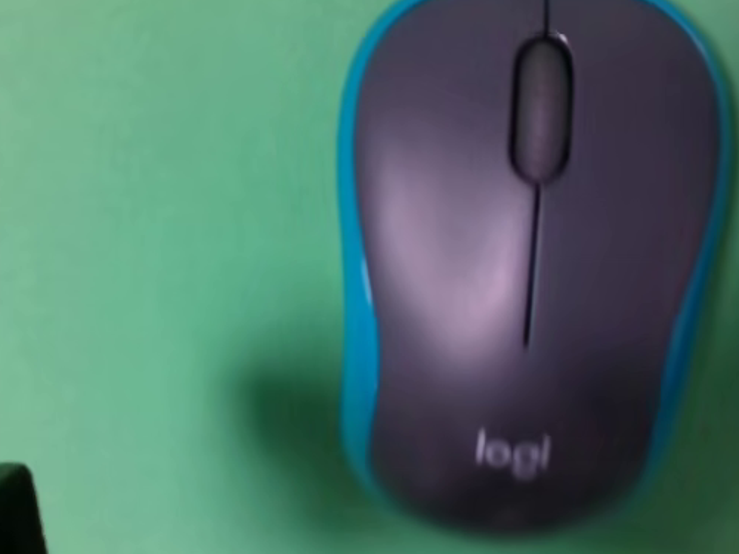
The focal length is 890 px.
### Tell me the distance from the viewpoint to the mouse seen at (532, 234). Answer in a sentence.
The mouse seen at (532, 234) is at a depth of 125 millimetres.

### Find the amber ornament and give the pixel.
I can't answer that: there isn't an amber ornament in the photo.

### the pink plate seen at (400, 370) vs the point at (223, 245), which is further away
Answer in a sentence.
I don't see a pink plate.

